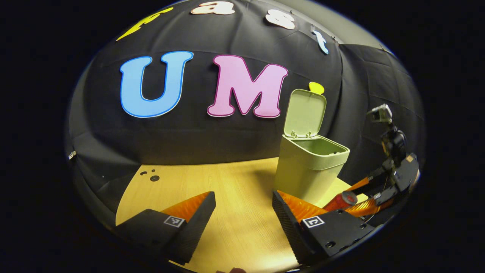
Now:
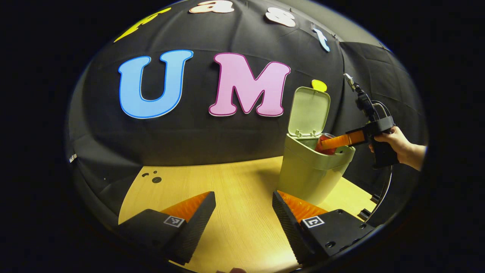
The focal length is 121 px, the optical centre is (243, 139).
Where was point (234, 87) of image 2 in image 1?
[232, 88]
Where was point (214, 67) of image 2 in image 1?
[213, 68]
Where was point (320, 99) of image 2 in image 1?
[316, 101]
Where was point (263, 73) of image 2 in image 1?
[260, 75]
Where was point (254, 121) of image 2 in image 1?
[251, 122]
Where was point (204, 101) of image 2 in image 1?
[203, 101]
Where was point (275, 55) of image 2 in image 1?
[273, 57]
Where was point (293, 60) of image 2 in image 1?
[291, 62]
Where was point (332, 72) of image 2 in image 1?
[330, 75]
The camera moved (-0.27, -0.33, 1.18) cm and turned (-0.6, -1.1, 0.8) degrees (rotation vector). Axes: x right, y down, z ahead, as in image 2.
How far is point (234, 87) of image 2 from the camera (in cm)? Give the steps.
In image 1: (232, 88)
Lens distortion: too large to triangulate
Depth by eye ≈ 44.2 cm
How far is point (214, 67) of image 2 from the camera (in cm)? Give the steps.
In image 1: (213, 68)
Lens distortion: too large to triangulate
Depth by eye ≈ 38.0 cm
